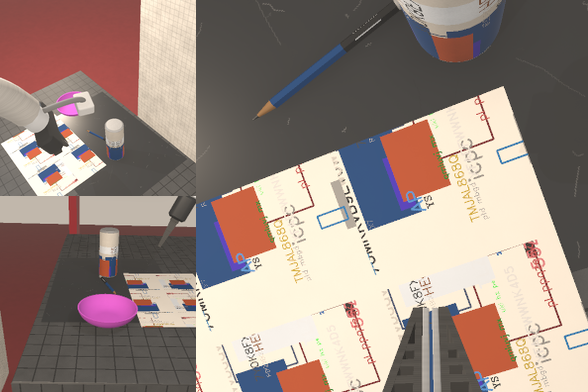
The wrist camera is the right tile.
> Could you work out the distance between the surface at (290, 305) and the pencil at pixel (331, 57)?
Roughly 16.2 centimeters in a straight line.
> How far off is the surface at (383, 294) from the surface at (271, 288)?
Close to 7.5 centimeters.
> how far the surface at (388, 240) from the surface at (335, 171)
It comes to 5.6 centimeters.
